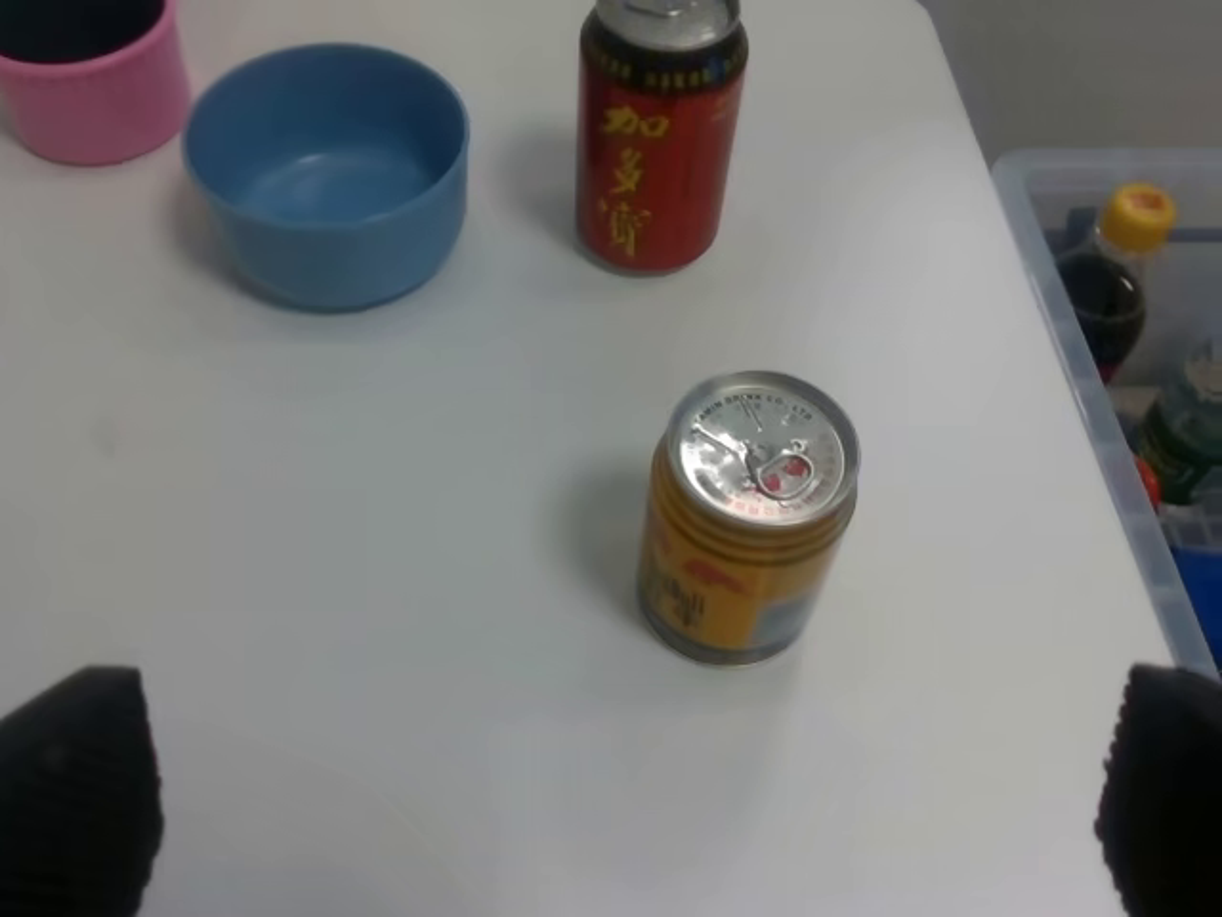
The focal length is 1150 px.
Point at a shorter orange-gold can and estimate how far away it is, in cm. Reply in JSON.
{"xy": [751, 518], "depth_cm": 33.3}
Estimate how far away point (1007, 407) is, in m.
0.478
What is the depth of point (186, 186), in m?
0.530
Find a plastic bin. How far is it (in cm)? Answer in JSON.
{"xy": [1146, 363], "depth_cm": 67.6}
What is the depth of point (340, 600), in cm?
41.1
